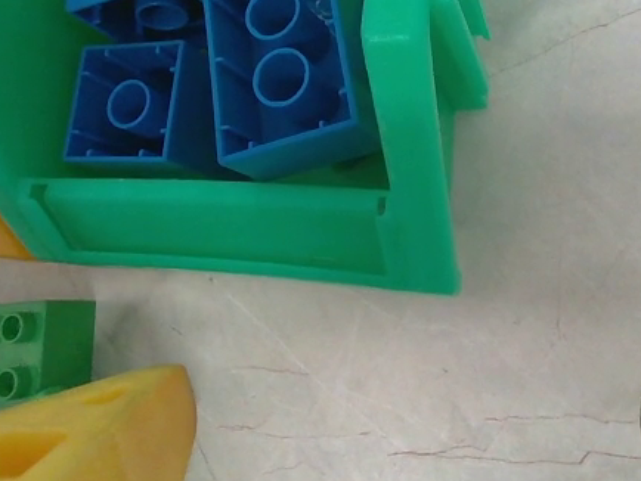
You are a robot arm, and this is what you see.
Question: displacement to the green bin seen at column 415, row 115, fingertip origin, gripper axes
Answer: 0.0 cm to the left, 3.7 cm up, 2.7 cm forward

